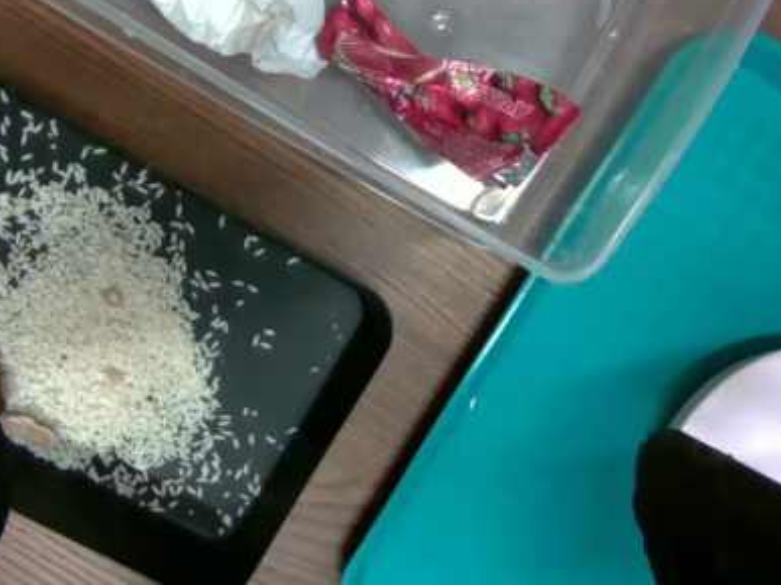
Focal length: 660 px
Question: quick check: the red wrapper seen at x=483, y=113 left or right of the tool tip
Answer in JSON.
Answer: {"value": "right"}

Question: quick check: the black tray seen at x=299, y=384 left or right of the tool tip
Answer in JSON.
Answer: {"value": "left"}

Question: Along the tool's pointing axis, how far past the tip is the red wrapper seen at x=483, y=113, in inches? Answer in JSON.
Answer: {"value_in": 9.0}

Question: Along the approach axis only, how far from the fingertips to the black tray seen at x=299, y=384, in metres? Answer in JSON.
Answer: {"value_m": 0.218}

